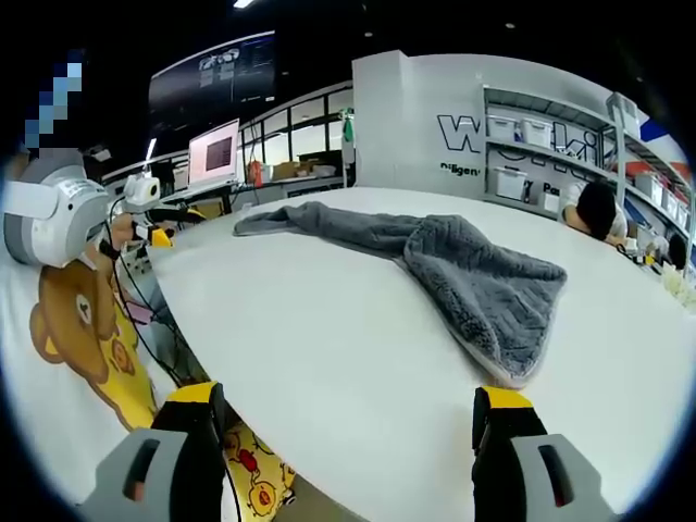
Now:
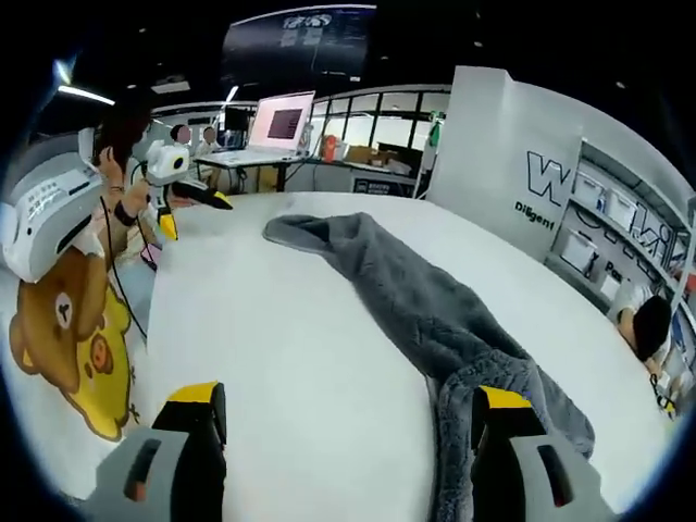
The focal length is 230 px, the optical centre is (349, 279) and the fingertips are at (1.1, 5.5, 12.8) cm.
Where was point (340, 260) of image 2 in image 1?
[302, 227]
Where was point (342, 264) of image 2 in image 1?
[304, 229]
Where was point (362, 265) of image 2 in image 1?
[320, 220]
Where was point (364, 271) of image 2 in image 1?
[323, 222]
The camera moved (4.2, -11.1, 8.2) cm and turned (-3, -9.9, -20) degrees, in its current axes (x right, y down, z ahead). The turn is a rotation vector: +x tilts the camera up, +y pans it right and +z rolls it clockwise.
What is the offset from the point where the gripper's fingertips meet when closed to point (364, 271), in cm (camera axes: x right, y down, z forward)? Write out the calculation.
Match in image 1: (323, 222)
Lens distortion: small
Without the rotation = (323, 222) rotated by (3, 9.9, 20) degrees = (386, 210)
Disparity in y = 210 - 271 = -61 px
Pixels from centre = 210 - 279 = -69 px
Depth = (focal length * move down - pixels from centre * move ahead) / disparity = (230 * (-11.1) - (-69) * 8.2) / (-61) = (-2553 - (-565.8)) / (-61) = -1987.2 / (-61) = 32.6 cm
Right of the camera = (x - centre x) * depth / focal length = (364 - 349) * 32.6 / 230 = 2.1 cm
Down from the camera = (y - centre y) * depth / focal length = (271 - 279) * 32.6 / 230 = -1.1 cm
Offset = (right, down, depth) - fingertips = (2.1, -1.1, 32.6) - (1.1, 5.5, 12.8) = (1.0, -6.6, 19.8) cm
Between the fingers? no
